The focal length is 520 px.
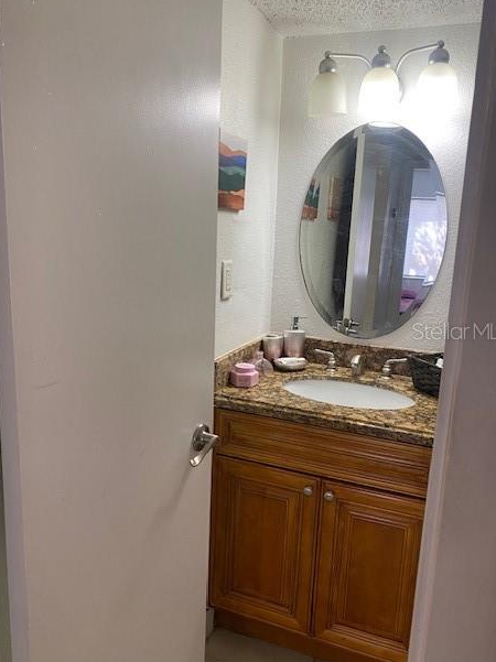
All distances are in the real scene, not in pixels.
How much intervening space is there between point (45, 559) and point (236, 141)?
52.9 inches

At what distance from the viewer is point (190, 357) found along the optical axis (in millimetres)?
1145

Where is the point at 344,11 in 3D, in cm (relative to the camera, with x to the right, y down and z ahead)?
(32, -106, 171)

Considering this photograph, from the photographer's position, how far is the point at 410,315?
1.95 m

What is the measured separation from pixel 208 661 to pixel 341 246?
1538mm

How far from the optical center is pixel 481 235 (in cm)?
37

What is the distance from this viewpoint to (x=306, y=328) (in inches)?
83.1

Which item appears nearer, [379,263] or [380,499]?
[380,499]

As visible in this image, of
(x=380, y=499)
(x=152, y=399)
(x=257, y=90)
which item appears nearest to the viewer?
(x=152, y=399)

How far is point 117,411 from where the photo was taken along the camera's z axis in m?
0.92

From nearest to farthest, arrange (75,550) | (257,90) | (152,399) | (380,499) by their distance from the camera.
1. (75,550)
2. (152,399)
3. (380,499)
4. (257,90)

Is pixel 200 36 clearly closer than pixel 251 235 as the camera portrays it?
Yes

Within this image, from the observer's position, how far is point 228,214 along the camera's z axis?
1716 mm

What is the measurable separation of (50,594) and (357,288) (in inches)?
59.8

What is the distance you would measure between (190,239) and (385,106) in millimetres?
1127

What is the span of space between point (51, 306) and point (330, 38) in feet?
5.45

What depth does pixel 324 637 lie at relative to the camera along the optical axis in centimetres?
166

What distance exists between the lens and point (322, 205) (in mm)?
2013

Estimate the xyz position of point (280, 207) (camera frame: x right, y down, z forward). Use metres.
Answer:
(0.13, -0.50, 2.08)

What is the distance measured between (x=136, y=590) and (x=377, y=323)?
132 cm

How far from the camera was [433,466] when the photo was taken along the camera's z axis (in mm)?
431

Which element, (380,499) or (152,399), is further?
(380,499)

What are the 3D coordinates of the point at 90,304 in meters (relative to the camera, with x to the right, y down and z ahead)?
(-0.25, -0.04, 0.83)
